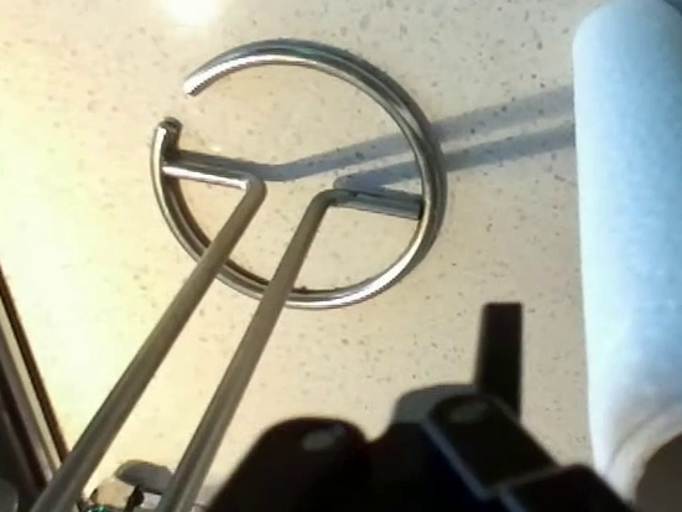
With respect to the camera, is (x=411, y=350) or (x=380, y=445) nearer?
(x=380, y=445)

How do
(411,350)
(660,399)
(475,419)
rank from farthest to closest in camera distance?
(411,350) > (660,399) > (475,419)

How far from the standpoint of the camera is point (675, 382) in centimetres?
16.1

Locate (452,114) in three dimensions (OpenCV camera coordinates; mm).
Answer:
(52, -66, 422)

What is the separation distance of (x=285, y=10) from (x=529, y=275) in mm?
173

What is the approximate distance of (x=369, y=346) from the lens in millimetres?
496

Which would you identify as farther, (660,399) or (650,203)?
(650,203)

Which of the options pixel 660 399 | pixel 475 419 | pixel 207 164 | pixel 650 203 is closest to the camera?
pixel 475 419

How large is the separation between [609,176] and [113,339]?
1.142ft

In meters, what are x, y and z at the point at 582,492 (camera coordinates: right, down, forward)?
(0.026, 0.025, 0.094)

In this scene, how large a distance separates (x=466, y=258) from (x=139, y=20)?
186mm

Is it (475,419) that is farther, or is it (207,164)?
(207,164)

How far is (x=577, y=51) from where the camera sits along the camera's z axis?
1.212 ft

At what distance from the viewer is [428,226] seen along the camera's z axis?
17.58 inches

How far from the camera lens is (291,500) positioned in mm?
105

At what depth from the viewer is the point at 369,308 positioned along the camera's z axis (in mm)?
485

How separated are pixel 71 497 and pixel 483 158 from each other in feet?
0.79

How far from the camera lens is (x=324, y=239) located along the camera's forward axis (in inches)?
18.44

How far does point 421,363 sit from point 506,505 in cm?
40.3

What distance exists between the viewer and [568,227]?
0.44 metres

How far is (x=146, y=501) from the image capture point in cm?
57.7

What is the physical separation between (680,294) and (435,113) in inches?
10.01

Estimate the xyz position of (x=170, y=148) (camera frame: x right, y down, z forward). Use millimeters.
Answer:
(-79, -51, 456)
